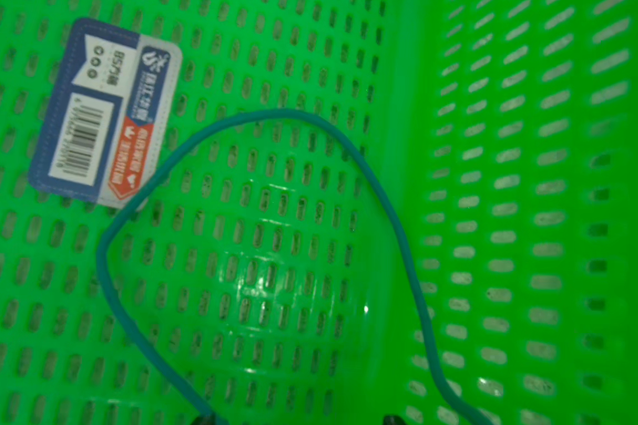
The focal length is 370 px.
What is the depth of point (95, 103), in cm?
14.2
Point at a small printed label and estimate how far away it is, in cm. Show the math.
Position in the image: (95, 159)
Edges: (83, 199), (133, 32)
Apparent size = sqrt((133 - 83)**2 + (199 - 32)**2) = 174 px
Actual size ~ 6.5 cm
Depth = focal length * actual size / apparent size = 370 * 6.5 / 174 = 13.8 cm
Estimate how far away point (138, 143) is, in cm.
14.5
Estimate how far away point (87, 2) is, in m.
0.15
